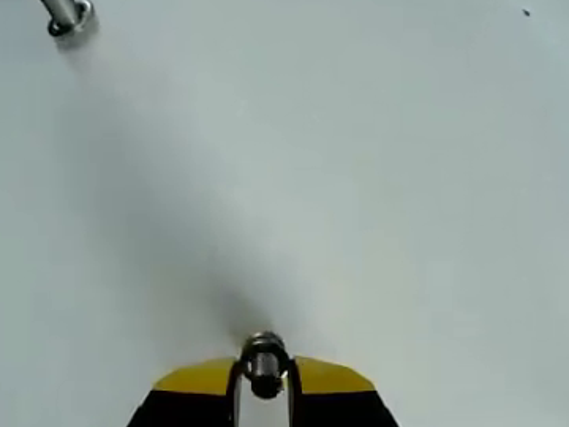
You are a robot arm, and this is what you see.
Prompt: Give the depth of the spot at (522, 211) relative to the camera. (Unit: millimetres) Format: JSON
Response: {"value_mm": 172}

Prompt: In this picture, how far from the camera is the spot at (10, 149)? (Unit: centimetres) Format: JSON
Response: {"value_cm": 16}

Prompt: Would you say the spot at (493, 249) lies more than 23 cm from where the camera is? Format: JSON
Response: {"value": false}

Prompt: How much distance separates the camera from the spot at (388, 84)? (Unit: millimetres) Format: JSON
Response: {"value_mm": 182}

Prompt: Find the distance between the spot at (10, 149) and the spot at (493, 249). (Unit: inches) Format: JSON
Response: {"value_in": 12}

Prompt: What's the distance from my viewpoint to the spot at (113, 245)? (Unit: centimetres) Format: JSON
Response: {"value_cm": 15}

